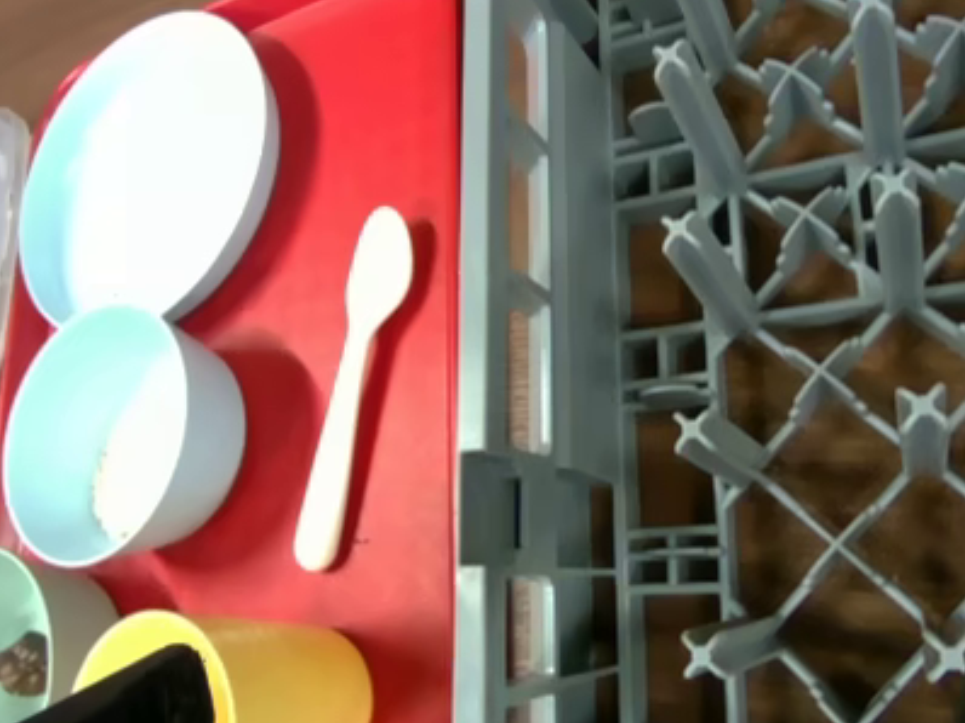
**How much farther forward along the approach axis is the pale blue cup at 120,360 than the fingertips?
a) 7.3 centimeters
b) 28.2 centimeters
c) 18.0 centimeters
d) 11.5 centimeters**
b

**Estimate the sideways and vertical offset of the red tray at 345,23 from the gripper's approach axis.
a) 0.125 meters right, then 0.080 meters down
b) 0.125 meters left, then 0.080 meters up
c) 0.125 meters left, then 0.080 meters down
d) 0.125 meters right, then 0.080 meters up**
b

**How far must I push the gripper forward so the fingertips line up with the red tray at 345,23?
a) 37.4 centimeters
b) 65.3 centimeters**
a

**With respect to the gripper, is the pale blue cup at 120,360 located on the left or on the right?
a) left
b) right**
a

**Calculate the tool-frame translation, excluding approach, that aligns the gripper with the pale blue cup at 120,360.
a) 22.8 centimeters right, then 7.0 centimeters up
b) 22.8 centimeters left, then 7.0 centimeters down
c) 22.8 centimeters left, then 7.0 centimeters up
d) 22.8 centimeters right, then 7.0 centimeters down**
b

